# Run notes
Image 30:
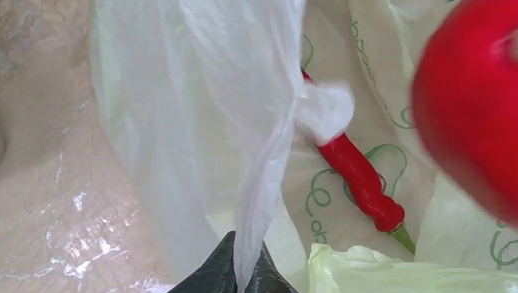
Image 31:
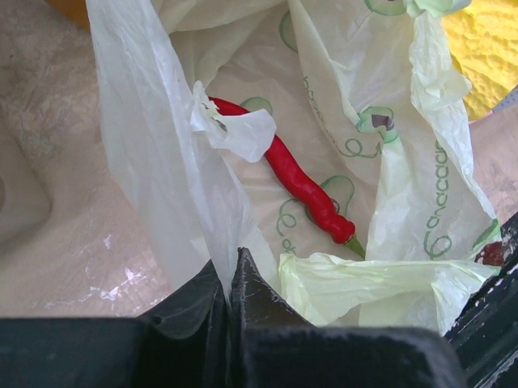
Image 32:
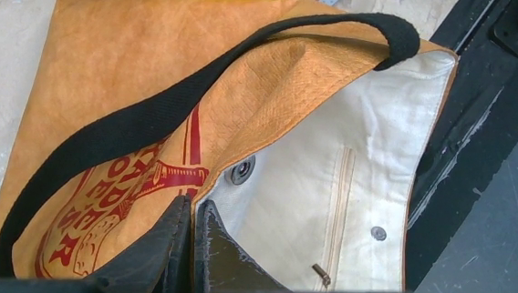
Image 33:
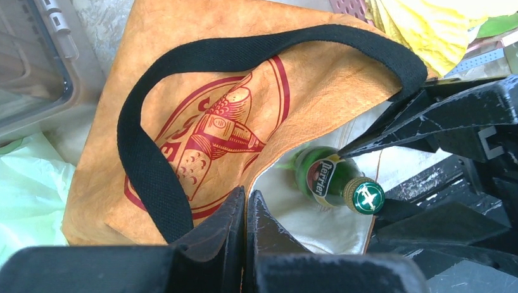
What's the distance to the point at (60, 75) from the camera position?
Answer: 249 mm
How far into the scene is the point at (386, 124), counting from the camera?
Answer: 204 mm
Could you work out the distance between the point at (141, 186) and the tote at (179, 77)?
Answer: 110 mm
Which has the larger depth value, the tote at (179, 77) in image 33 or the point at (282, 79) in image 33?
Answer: the tote at (179, 77) in image 33
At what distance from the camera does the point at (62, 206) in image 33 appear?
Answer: 324 mm
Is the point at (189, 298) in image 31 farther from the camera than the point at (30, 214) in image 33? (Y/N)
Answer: N
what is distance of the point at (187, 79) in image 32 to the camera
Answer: 254 mm
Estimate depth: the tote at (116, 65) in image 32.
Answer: 287 mm
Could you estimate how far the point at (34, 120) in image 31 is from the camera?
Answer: 331 mm
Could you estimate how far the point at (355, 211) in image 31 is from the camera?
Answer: 335 mm
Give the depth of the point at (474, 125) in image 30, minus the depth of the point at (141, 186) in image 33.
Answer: -95 mm
